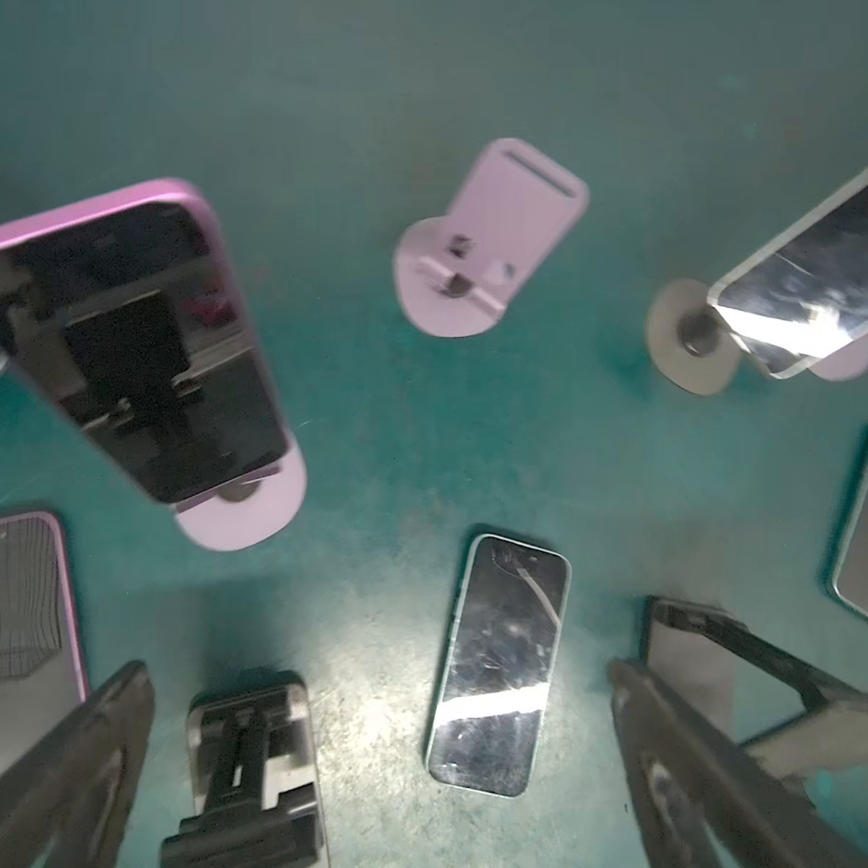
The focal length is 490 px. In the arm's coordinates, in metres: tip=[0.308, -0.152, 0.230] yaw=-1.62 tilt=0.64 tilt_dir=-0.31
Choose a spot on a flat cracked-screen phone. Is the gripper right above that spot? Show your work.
Flat cracked-screen phone: at (498, 670)
Spot straight below the gripper: (315, 559)
Gap right in the image ≈ 0.119 m
Gap up in the image ≈ -0.068 m
Image right, in the arm's axes = (cos(yaw), sin(yaw)) = (cos(-1.62), sin(-1.62)) = (-0.049, -0.999)
Image up, in the arm's axes = (-sin(yaw), cos(yaw)) = (0.999, -0.049)
Move = gap right · image right + gap up · image up = 0.119 · (-0.049, -0.999) + (-0.068) · (0.999, -0.049) = (-0.074, -0.116) m
Goal = tip + move = (0.308, -0.152) + (-0.074, -0.116) = (0.234, -0.268) m
Length of the move = √((-0.074)² + (-0.116)²) = 0.138 m
Lined up (within 0.02 m)? 0.138 ≥ 0.02, so no
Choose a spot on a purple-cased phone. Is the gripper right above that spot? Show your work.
Purple-cased phone: at (123, 337)
Spot straight below the gripper: (315, 559)
Gap right in the image ≈ -0.071 m
Gap up in the image ≈ 0.084 m
Image right, in the arm's axes = (cos(yaw), sin(yaw)) = (cos(-1.62), sin(-1.62)) = (-0.049, -0.999)
Image up, in the arm's axes = (-sin(yaw), cos(yaw)) = (0.999, -0.049)
Move = gap right · image right + gap up · image up = -0.071 · (-0.049, -0.999) + 0.084 · (0.999, -0.049) = (0.087, 0.067) m
Goal = tip + move = (0.308, -0.152) + (0.087, 0.067) = (0.395, -0.085) m
Length of the move = √(0.087² + 0.067²) = 0.110 m
Lined up (within 0.02 m)? 0.110 ≥ 0.02, so no
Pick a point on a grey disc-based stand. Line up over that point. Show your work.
Grey disc-based stand: at (694, 346)
Spot straight below the gripper: (315, 559)
Gap right in the image ≈ 0.284 m
Gap up in the image ≈ 0.142 m
Image right, in the arm's axes = (cos(yaw), sin(yaw)) = (cos(-1.62), sin(-1.62)) = (-0.049, -0.999)
Image up, in the arm's axes = (-sin(yaw), cos(yaw)) = (0.999, -0.049)
Move = gap right · image right + gap up · image up = 0.284 · (-0.049, -0.999) + 0.142 · (0.999, -0.049) = (0.128, -0.291) m
Goal = tip + move = (0.308, -0.152) + (0.128, -0.291) = (0.436, -0.443) m
Length of the move = √(0.128² + (-0.291)²) = 0.318 m
Lined up before the move (within 0.02 m)? 0.318 ≥ 0.02, so no
